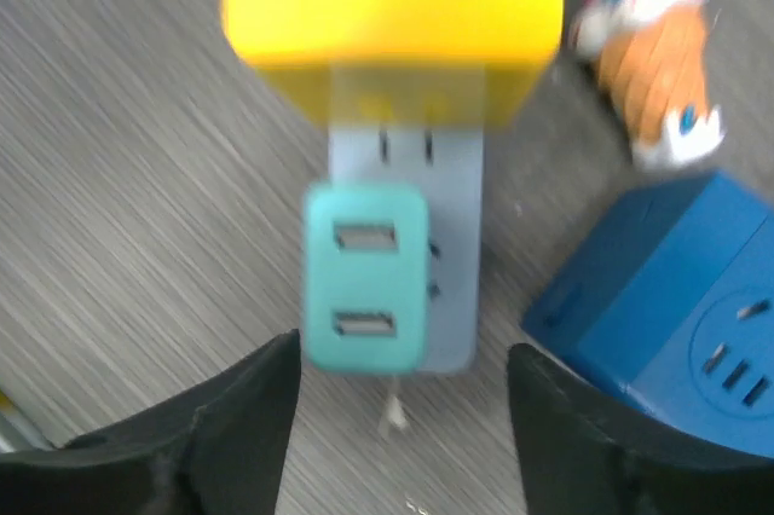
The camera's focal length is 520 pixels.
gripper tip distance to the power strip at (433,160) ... 5.5 centimeters.
